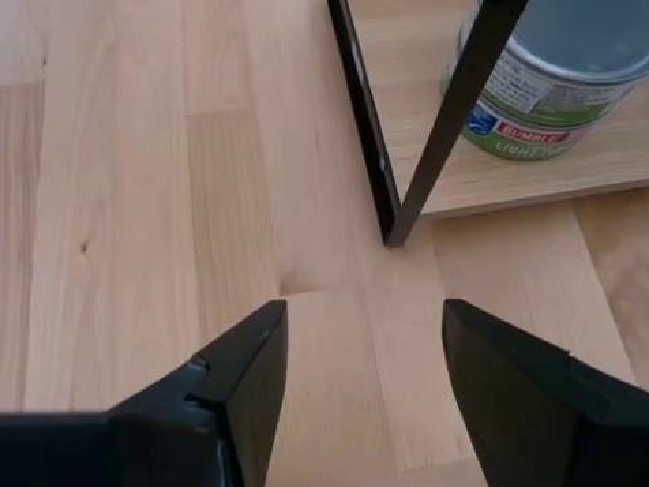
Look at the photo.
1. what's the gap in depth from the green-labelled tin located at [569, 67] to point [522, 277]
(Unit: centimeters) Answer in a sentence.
The gap is 8.1 centimetres.
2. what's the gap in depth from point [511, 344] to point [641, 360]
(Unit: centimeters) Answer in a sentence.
The gap is 16.8 centimetres.
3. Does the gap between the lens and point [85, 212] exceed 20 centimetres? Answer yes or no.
yes
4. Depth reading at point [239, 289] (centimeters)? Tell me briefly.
About 25.3 centimetres.
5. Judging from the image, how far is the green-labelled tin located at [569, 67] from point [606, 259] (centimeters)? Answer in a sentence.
I'd say 13.7 centimetres.
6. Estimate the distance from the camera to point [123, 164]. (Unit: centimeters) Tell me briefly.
27.7 centimetres.
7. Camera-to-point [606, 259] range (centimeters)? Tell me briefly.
26.6 centimetres, roughly.
